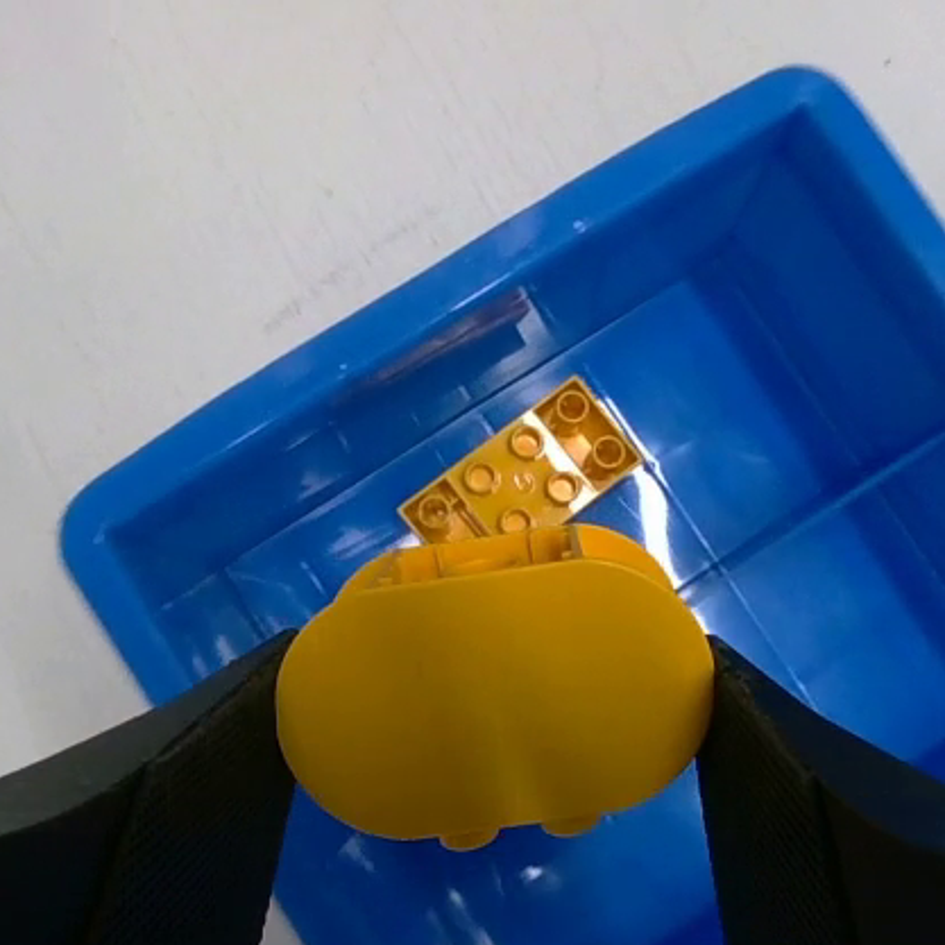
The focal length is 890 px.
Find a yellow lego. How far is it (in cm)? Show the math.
Position in the image: (492, 735)
Opposite edges: (277, 725), (711, 654)
Size in pixels = sqrt((711 - 277)**2 + (725 - 654)**2) = 440 px
Actual size ~ 6.2 cm
Depth = focal length * actual size / size in pixels = 890 * 6.2 / 440 = 12.5 cm
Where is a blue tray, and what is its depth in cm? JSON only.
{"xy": [118, 569], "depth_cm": 18.1}
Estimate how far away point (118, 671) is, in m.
0.261
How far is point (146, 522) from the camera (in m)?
0.188
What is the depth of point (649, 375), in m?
0.272
